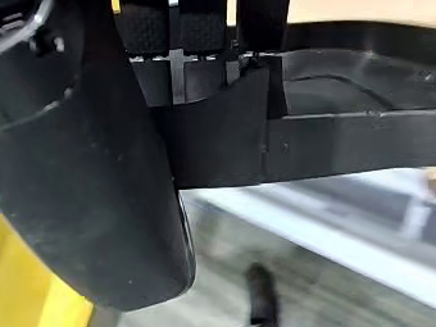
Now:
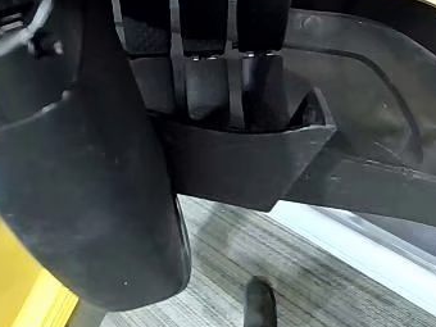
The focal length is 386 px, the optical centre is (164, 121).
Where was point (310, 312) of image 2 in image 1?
[307, 287]
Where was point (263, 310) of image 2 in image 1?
[265, 293]
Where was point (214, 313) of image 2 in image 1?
[222, 304]
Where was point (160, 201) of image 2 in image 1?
on the gripper
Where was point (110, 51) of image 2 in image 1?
on the gripper
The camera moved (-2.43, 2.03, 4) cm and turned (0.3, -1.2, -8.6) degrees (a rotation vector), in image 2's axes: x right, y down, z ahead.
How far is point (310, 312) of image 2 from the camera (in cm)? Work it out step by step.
In image 1: (307, 287)
Lens distortion: small
Without the rotation = (307, 287) rotated by (-0.3, 1.2, 8.6) degrees = (290, 311)
Parallax in x = 290 - 310 = -20 px
Pixels from centre = 290 - 164 = 126 px
Depth = (focal length * move right - pixels from centre * move ahead) / parallax = (386 * (-2.43) - 126 * 4) / (-20) = (-937.98 - 504) / (-20) = -1441.98 / (-20) = 72.1 cm
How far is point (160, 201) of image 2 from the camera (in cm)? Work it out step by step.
In image 1: it moves with the camera, so can't triangulate
Depth: about 8.1 cm
